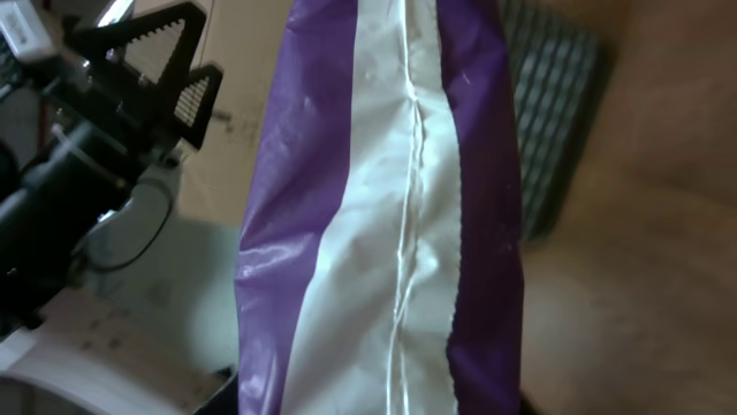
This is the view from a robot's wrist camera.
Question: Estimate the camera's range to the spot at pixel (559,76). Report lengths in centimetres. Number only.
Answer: 54.5

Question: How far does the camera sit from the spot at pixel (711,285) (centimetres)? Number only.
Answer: 36.3

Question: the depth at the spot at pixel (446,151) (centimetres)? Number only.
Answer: 6.7

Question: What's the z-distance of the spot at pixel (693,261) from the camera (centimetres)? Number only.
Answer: 38.4

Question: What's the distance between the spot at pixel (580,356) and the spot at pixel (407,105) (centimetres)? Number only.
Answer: 55.2

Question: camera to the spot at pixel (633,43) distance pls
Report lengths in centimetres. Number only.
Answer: 52.8

